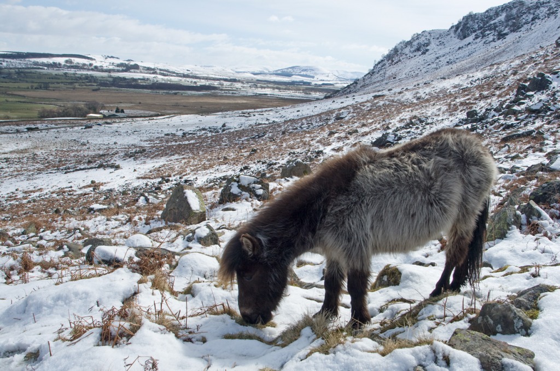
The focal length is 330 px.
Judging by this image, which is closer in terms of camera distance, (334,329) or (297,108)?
(334,329)

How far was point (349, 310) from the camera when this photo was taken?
457 centimetres

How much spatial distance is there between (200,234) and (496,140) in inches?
503

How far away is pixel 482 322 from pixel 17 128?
218 feet

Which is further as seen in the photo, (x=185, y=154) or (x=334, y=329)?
(x=185, y=154)

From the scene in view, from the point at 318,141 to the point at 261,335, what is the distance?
831 inches

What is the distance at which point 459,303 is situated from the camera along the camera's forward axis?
3750 mm

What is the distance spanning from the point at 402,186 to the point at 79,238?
8.83 meters

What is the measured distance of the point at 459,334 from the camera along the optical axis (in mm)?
2801

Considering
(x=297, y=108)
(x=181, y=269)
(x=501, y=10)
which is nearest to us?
(x=181, y=269)

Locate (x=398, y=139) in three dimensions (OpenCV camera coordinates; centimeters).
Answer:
(631, -245, 1764)

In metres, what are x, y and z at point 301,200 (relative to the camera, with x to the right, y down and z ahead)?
(0.28, 0.19, 4.27)

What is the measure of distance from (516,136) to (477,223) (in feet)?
34.9

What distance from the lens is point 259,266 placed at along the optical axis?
4.08 metres

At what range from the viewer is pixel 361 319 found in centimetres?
405

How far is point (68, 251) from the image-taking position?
6.95 m

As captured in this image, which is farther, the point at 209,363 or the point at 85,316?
the point at 85,316

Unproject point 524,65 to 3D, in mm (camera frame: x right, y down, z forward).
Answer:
(21810, -10698, 29625)

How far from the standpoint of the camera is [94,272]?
5.06 m

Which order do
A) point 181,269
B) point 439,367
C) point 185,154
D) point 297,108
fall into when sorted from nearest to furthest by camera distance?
point 439,367
point 181,269
point 185,154
point 297,108

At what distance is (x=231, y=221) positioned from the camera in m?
9.20

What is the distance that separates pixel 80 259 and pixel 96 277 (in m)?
2.17

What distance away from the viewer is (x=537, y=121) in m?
13.9
